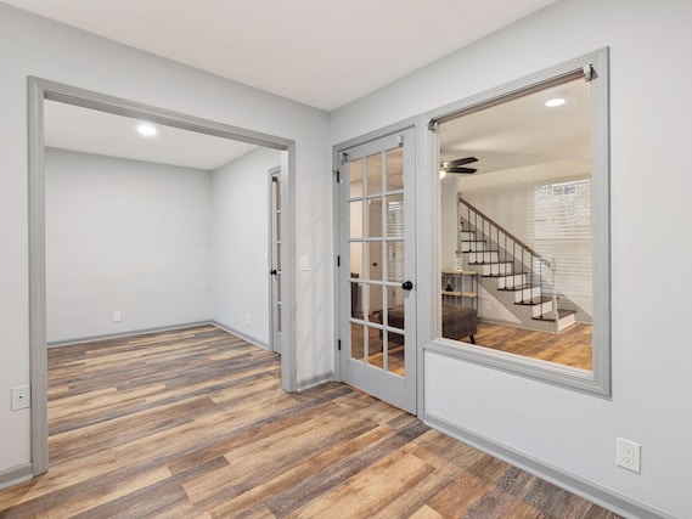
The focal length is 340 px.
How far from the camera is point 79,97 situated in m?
1.95

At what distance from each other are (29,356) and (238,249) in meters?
3.16

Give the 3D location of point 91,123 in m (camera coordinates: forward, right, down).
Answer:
(3.40, -2.66, -1.42)

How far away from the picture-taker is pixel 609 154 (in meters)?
1.68

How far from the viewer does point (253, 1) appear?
5.84ft

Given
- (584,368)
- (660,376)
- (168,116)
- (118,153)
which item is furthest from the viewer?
(118,153)

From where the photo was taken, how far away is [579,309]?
2.35 meters

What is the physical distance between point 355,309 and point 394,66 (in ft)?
6.51

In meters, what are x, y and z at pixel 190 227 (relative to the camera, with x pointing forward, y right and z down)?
(5.40, -2.56, -0.52)

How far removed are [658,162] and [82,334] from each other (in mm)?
5965

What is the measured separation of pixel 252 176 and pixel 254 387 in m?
2.73

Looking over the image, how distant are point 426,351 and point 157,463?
6.15 ft

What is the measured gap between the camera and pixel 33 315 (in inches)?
70.8

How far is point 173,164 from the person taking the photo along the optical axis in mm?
5142

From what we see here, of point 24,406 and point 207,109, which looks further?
point 207,109

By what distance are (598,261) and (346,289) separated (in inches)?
74.9

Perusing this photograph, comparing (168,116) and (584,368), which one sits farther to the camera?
(168,116)

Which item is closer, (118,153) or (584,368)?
(584,368)

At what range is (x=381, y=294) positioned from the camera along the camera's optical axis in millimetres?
2839

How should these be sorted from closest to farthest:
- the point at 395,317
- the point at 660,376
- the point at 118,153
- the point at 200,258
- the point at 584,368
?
the point at 660,376
the point at 584,368
the point at 395,317
the point at 118,153
the point at 200,258

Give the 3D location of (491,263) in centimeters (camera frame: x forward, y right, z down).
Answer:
(425, 178, 4)

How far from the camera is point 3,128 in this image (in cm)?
171

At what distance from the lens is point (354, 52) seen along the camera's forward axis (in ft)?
7.49
